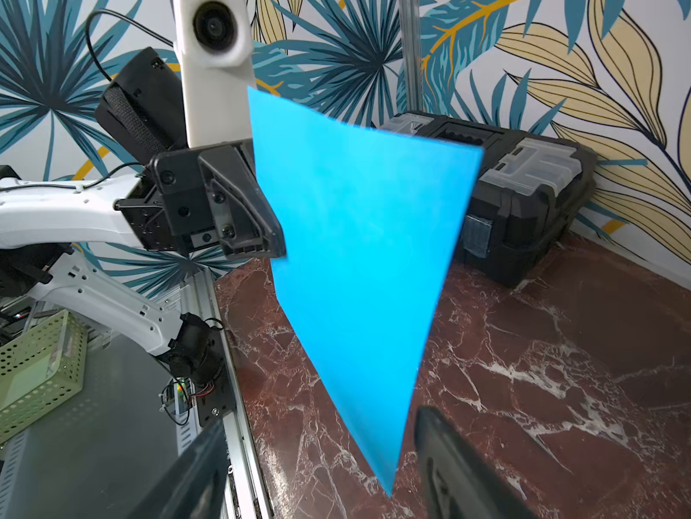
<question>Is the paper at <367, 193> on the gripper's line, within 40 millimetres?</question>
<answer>No</answer>
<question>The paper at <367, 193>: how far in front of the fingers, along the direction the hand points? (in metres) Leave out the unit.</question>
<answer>0.01</answer>
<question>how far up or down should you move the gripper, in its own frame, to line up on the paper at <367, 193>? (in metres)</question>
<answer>up 0.07</answer>
